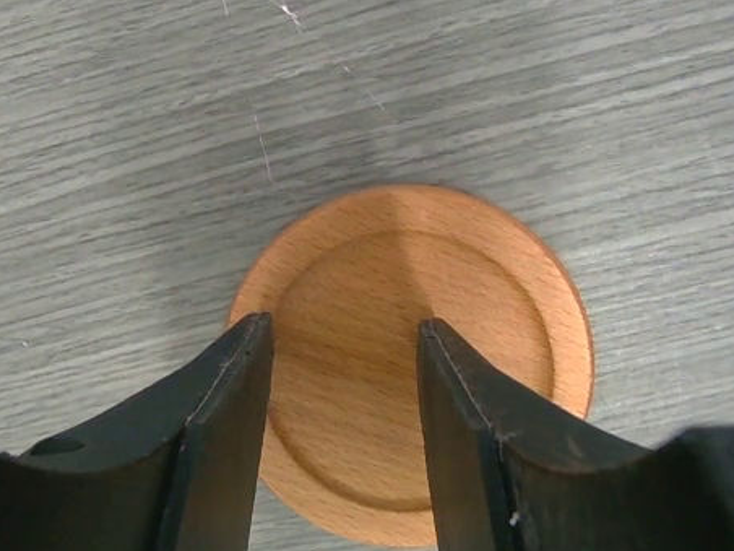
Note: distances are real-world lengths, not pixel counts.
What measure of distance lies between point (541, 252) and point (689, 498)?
0.382 ft

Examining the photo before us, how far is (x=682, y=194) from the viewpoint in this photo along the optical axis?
0.152 meters

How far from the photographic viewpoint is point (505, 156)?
0.499 ft

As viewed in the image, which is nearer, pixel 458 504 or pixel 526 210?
pixel 458 504

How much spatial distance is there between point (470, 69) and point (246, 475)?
10.2cm

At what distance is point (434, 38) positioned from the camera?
14.8 centimetres

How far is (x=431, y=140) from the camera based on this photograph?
0.152 meters

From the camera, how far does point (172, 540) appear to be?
7.0 cm

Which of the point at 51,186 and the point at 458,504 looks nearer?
the point at 458,504

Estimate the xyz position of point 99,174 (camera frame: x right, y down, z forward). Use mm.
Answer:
(-66, -25, 155)

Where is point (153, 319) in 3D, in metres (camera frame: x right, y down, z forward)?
(-0.054, 0.011, 0.161)

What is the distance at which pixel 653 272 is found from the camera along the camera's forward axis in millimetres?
156

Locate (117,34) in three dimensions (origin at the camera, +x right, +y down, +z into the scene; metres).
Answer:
(-0.060, -0.058, 0.149)

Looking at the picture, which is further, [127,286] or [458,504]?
[127,286]

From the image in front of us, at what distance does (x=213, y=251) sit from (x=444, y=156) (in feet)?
0.200

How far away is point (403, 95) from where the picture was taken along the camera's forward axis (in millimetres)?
150

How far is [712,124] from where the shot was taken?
15.0cm

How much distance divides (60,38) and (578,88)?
0.124 m

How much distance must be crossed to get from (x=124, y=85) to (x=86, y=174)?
0.024 metres

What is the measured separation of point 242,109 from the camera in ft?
0.497
